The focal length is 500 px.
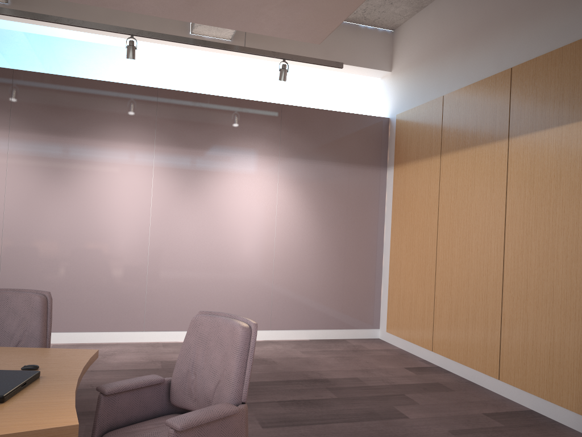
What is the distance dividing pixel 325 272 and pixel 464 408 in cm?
279

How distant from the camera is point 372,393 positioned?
4.48m

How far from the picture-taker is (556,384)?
4030 mm

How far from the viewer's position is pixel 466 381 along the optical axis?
502cm

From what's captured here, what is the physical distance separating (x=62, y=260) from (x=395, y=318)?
4.11m

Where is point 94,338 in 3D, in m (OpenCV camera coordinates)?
(-2.27, 1.39, 5.82)

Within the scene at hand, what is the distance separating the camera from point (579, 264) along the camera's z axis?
3.89 m

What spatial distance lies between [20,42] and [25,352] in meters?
4.79

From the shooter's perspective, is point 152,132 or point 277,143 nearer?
point 152,132

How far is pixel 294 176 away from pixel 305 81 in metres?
1.42

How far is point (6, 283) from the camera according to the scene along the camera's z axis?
5.55m

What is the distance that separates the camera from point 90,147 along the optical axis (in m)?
5.82

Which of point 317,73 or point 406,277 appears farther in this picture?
point 317,73

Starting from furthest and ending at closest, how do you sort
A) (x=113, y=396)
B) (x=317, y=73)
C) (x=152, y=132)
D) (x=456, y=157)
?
(x=317, y=73)
(x=152, y=132)
(x=456, y=157)
(x=113, y=396)

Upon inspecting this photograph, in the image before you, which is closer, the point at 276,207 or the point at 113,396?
the point at 113,396

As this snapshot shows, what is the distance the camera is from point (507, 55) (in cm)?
480

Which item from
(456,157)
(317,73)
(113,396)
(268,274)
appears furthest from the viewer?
(317,73)

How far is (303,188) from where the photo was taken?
260 inches

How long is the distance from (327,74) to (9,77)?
3.95 m

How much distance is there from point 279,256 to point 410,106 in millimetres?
2559

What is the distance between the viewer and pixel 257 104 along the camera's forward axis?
21.1ft

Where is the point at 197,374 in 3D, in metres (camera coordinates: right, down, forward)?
(-0.47, 0.79, 2.54)

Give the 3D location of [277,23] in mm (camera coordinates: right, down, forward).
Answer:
(-114, -1597, 4135)
